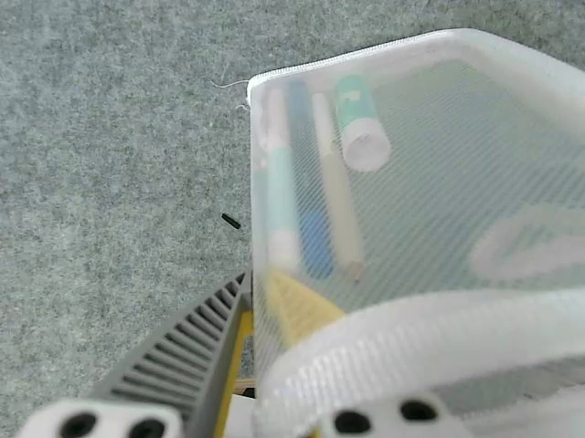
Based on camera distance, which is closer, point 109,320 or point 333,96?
point 333,96

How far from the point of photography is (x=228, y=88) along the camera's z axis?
0.783 feet

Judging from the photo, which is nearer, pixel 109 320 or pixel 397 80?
pixel 397 80

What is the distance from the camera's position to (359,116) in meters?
0.206

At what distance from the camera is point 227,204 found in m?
0.248

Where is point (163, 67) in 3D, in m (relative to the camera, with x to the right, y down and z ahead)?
(-0.067, -0.083, 0.234)

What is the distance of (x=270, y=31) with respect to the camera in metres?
0.237

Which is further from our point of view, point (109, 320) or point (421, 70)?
point (109, 320)

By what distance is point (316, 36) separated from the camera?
0.785 feet

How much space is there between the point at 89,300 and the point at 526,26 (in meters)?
0.311

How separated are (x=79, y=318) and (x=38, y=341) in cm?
2.9

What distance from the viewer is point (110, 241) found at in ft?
0.804

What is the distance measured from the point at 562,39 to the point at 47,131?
1.024ft

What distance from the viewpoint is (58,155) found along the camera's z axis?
0.237 meters

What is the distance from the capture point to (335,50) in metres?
0.242

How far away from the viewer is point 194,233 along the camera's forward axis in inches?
9.78

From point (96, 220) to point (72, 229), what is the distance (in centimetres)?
1.5

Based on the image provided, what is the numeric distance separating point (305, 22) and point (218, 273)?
0.156 metres

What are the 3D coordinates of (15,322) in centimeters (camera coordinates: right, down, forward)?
(-15.9, 6.5, 24.8)

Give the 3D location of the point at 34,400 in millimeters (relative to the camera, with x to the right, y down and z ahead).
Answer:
(-152, 115, 254)

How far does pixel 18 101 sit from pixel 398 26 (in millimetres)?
221
